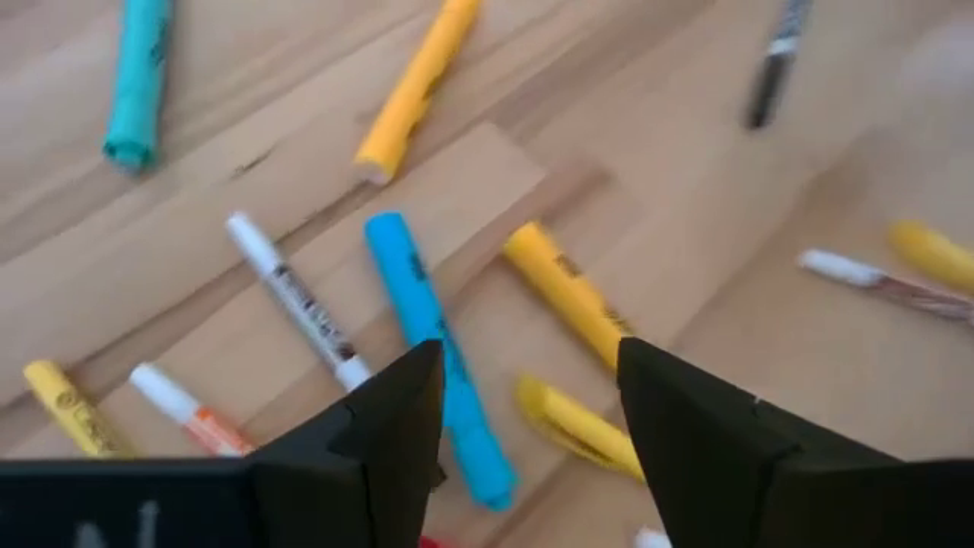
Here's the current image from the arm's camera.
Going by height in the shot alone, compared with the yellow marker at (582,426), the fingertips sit higher.
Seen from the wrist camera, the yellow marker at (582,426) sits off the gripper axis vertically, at 6 cm down.
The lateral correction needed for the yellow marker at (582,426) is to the right.
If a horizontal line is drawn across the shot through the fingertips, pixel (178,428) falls below it.
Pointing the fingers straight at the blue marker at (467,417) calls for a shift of 2 cm left and 6 cm down.
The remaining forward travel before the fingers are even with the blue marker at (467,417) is 6 cm.
